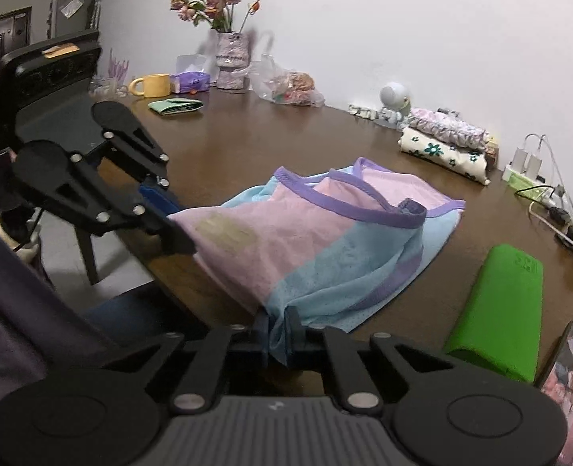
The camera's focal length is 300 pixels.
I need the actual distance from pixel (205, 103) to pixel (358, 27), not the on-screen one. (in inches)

20.6 in.

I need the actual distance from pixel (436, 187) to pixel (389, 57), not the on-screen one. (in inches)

21.8 in.

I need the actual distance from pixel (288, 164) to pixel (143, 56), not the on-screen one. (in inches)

77.6 in.

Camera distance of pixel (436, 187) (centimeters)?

40.1 cm.

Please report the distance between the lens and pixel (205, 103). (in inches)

29.4 in.

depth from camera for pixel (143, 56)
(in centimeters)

164.4 cm.

